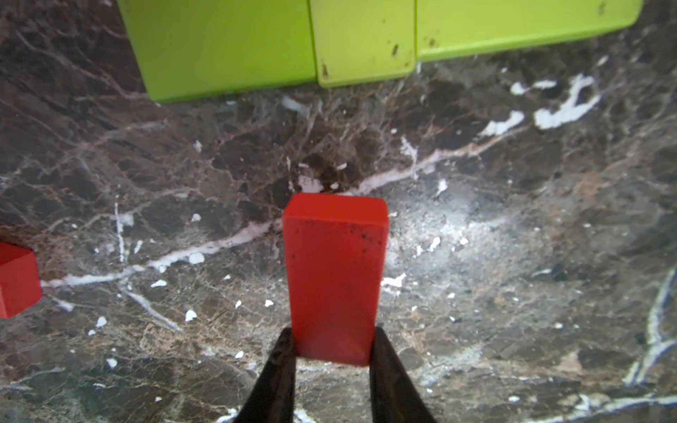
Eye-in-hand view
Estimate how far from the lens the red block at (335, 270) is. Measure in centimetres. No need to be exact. 7 cm
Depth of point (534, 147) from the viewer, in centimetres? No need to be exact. 9 cm
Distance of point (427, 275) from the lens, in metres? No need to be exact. 0.11 m
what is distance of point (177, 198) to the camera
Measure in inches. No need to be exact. 4 in
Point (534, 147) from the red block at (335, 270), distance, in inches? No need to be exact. 4 in
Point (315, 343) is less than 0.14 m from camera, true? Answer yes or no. yes
